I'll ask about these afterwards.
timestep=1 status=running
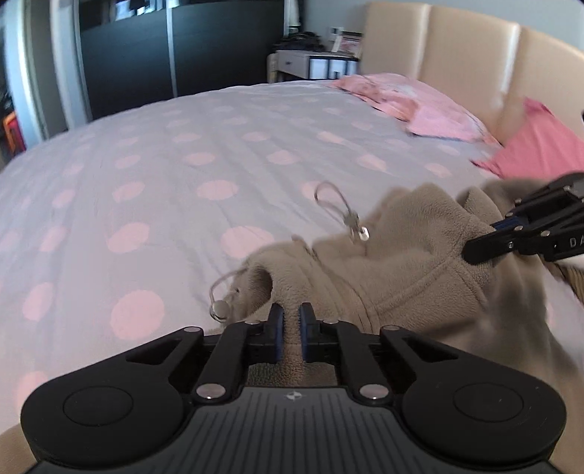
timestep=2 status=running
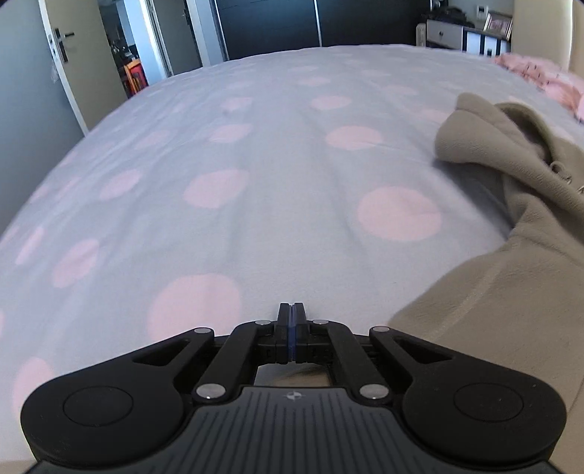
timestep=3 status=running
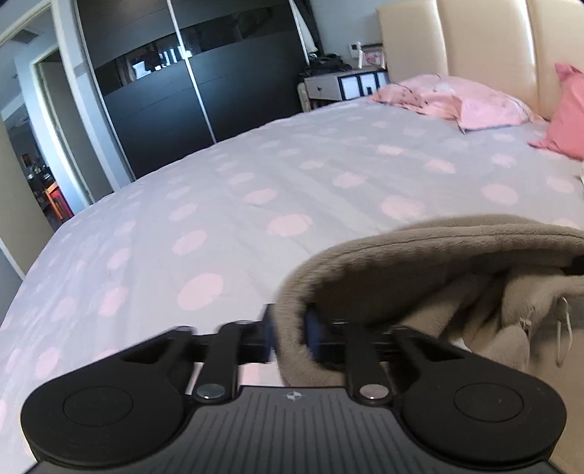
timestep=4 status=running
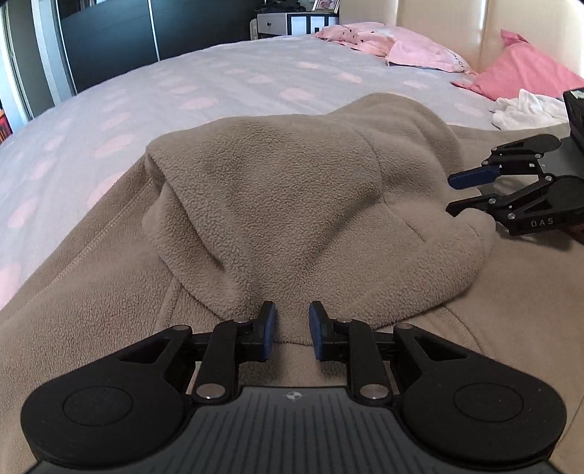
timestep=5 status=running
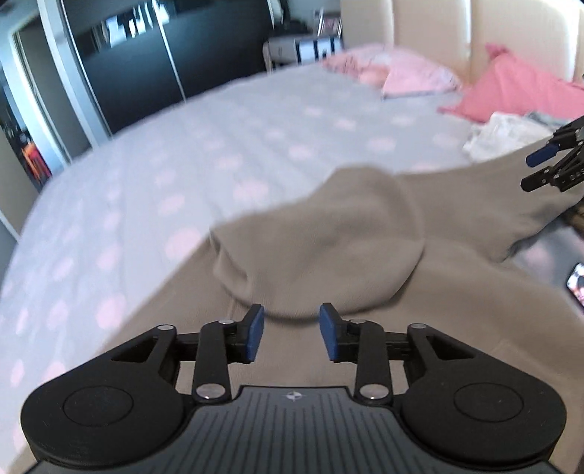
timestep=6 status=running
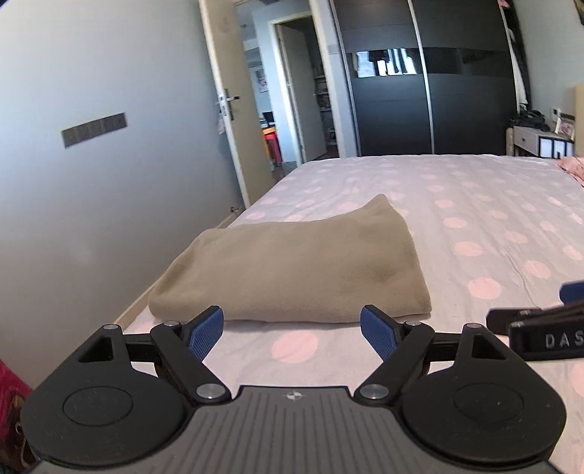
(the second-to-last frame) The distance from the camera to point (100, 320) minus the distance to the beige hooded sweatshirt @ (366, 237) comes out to 0.059 m.
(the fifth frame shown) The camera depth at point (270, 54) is 1.766 m.
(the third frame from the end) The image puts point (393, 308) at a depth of 0.146 m.
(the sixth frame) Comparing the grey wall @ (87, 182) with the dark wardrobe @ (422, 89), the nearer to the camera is the grey wall.
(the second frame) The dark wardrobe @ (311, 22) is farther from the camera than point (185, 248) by 1.314 m.
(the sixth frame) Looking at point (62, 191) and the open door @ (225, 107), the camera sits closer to point (62, 191).
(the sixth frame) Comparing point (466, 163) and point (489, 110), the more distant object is point (489, 110).
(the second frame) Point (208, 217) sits 0.262 m from the camera.
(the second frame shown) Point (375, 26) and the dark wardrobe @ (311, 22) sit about 0.470 m from each other.
